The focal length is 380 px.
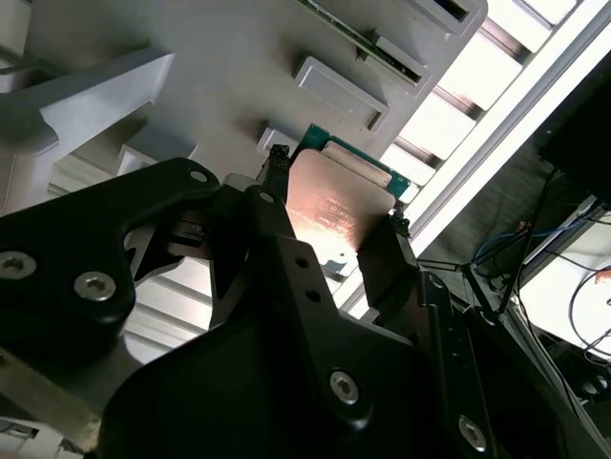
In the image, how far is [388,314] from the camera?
0.413 ft

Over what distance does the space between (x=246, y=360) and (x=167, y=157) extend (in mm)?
182

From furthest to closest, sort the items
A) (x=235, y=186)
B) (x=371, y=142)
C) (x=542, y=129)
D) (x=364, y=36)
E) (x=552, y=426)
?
(x=542, y=129), (x=371, y=142), (x=364, y=36), (x=235, y=186), (x=552, y=426)

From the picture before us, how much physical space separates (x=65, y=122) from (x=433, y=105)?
0.20 m

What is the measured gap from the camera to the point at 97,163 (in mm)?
261

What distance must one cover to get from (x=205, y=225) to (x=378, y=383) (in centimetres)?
6.0

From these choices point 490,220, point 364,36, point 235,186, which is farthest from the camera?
point 490,220

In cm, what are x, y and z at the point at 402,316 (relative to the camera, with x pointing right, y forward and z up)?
(2.9, 11.2, -2.6)

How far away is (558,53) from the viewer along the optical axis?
0.727 ft

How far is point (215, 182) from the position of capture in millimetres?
108

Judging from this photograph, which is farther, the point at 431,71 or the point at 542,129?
the point at 542,129

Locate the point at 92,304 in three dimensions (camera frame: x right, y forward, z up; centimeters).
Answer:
(-3.4, 6.1, -1.2)

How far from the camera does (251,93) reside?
9.07 inches

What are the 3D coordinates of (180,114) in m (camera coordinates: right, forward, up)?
(-0.078, 0.238, 0.072)

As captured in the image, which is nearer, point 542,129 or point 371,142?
point 371,142

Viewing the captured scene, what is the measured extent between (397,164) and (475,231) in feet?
3.83

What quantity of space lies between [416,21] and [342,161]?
0.12 m

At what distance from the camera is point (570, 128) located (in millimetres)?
1054

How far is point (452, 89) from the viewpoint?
234mm

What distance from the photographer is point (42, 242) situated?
0.216 ft

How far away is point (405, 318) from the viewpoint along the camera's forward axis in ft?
0.35

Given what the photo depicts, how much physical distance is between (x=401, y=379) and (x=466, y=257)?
1407 mm

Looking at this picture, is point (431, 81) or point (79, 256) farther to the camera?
point (431, 81)
